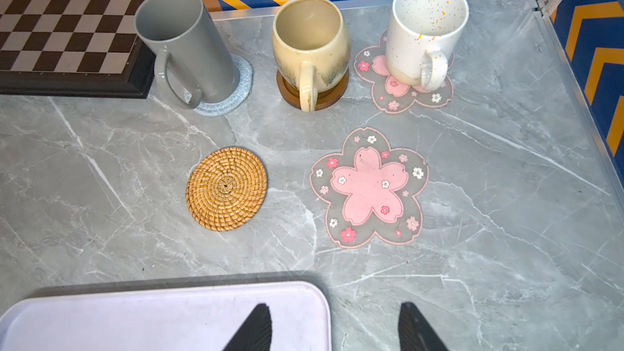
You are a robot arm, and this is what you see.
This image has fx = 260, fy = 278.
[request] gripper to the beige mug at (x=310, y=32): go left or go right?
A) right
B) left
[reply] B
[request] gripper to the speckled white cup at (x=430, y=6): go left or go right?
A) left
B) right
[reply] B
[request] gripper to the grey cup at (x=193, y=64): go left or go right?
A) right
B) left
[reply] B
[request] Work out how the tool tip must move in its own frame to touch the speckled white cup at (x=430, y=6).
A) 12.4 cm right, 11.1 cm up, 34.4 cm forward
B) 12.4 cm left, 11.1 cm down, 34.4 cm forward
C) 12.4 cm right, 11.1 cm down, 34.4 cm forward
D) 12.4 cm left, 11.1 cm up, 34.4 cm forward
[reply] A
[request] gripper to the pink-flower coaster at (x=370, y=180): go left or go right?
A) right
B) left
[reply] A
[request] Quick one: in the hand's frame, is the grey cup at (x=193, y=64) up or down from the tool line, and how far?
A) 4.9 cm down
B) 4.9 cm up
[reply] B
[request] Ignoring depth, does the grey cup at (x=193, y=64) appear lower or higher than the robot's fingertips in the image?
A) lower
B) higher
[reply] B
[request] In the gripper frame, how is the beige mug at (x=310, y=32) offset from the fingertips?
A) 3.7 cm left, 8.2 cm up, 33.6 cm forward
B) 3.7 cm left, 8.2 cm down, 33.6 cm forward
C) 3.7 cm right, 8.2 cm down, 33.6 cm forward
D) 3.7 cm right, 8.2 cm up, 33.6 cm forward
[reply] A
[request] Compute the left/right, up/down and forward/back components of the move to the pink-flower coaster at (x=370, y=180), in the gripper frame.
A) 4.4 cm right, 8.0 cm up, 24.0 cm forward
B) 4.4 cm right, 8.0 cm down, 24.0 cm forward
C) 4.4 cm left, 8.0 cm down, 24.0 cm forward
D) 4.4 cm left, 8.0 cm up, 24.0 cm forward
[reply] B
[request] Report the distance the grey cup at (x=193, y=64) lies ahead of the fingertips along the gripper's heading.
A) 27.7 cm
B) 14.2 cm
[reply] A
